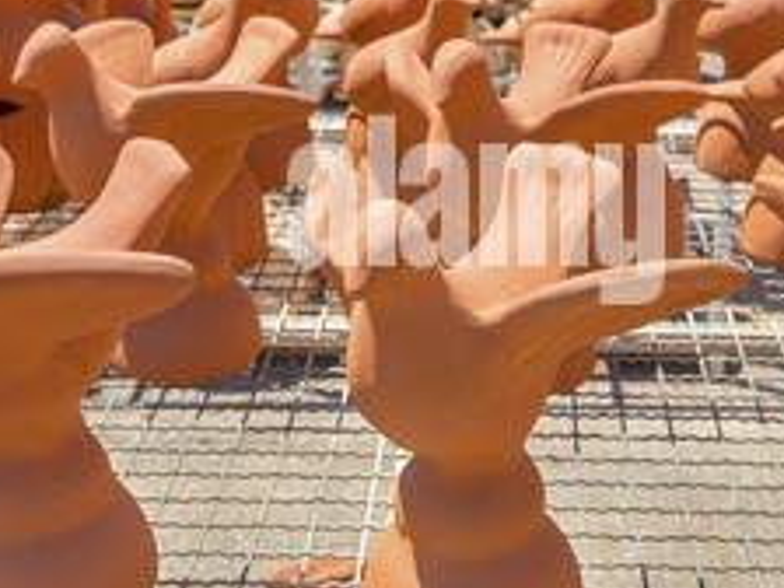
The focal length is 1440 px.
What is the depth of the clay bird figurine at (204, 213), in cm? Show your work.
Edges: (142, 26), (142, 382)
Actual size ~ 28.6 cm
Size in pixels = 382 - 26 = 356 px
Distance from the camera = focal length * actual size / size in pixels = 1440 * 28.6 / 356 = 115.7 cm
